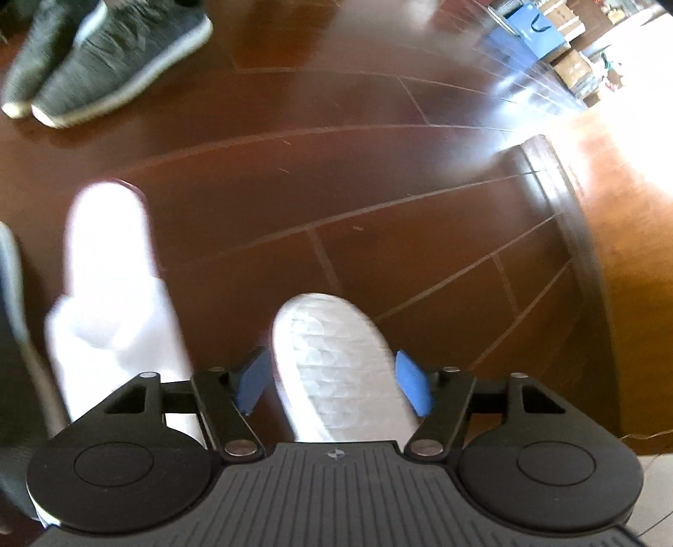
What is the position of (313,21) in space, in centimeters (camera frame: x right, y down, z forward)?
(-4.2, -43.7, 38.7)

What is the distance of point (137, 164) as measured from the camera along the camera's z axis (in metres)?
0.23

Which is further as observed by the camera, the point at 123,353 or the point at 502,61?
the point at 502,61

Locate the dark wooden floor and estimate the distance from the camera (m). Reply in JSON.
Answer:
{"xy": [336, 189], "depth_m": 0.309}

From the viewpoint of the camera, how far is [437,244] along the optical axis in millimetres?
354

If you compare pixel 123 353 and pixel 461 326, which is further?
pixel 461 326

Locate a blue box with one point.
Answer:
(534, 25)

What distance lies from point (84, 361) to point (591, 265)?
3.059 ft

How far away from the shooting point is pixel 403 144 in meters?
0.38

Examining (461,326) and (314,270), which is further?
(461,326)

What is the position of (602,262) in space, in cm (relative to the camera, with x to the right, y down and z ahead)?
(65.5, -5.2, 57.4)

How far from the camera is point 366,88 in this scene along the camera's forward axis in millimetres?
383

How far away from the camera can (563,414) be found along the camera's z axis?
61 mm

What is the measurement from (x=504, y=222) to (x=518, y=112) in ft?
1.64

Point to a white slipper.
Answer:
[340,366]

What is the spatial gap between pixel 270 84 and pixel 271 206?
0.562 feet

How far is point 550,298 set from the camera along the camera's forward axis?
46.9 cm

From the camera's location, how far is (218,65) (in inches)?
11.37

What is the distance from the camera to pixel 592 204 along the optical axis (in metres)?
0.55

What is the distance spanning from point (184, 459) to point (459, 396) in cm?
7.3
